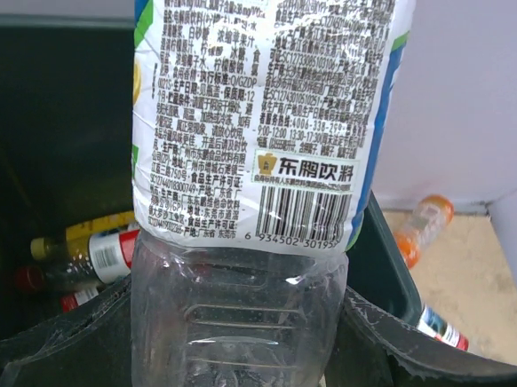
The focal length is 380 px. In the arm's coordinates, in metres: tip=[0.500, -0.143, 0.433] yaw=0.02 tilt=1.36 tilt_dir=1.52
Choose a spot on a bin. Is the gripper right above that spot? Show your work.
Bin: pixel (0, 89)
Going straight down, the gripper lands at: (234, 278)
Error right in the image ~ -0.156 m
Error up in the image ~ 0.172 m
Image right, in the arm's axes = (cos(yaw), sin(yaw)) = (cos(0.02), sin(0.02)) = (1.000, 0.020)
Image up, in the arm's axes = (-sin(yaw), cos(yaw)) = (-0.020, 1.000)
Move = error right * image right + error up * image up = -0.156 * (1.000, 0.020) + 0.172 * (-0.020, 1.000) = (-0.159, 0.169) m
New position = tip + move = (0.500, -0.143) + (-0.159, 0.169) = (0.341, 0.026) m
Distance to move = sqrt((-0.159)**2 + 0.169**2) = 0.232 m
Lined up (within 0.02 m)? 0.232 >= 0.02, so no
